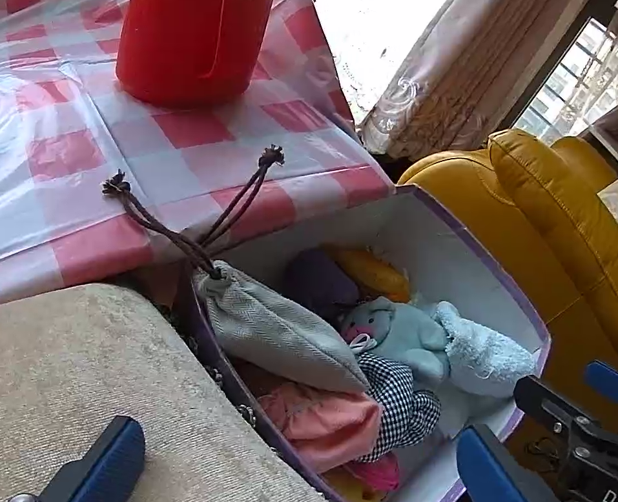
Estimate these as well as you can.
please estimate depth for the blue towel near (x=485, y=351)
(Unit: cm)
Depth: 31.2cm.

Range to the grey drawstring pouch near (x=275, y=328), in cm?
Its depth is about 21.9cm.

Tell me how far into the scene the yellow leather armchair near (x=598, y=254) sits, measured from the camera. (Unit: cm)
It's roughly 51.0cm from the lens.

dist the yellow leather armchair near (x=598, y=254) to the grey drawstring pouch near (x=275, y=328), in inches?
About 22.0in apart.

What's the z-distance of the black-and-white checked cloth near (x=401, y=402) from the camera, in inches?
Looks like 10.8in.

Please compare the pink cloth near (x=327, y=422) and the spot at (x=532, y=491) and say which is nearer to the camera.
The spot at (x=532, y=491), by the look of it.

